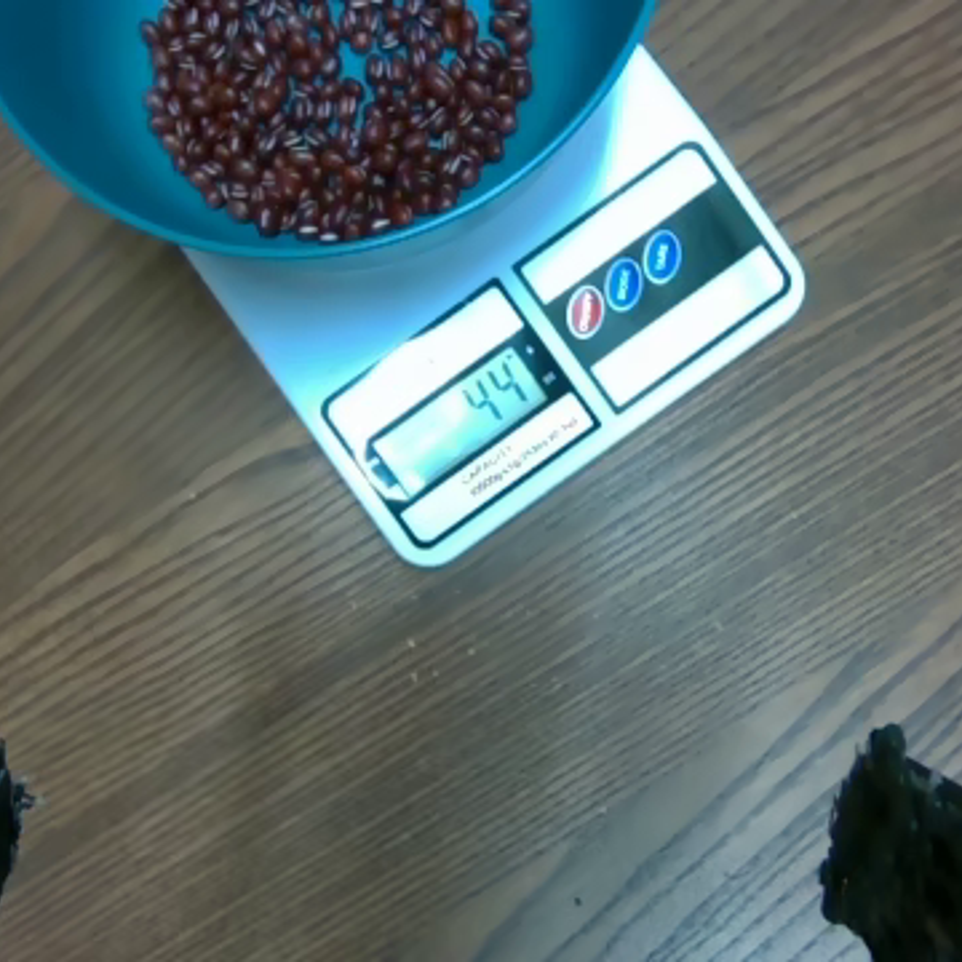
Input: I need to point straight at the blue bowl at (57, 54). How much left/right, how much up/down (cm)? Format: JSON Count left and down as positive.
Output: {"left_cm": 9.9, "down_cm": -7.4}
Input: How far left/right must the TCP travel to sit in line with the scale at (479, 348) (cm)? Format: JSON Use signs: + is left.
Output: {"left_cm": -1.3}
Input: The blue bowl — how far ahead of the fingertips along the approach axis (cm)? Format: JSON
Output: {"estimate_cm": 18.0}
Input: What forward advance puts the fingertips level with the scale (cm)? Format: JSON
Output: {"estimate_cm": 18.6}
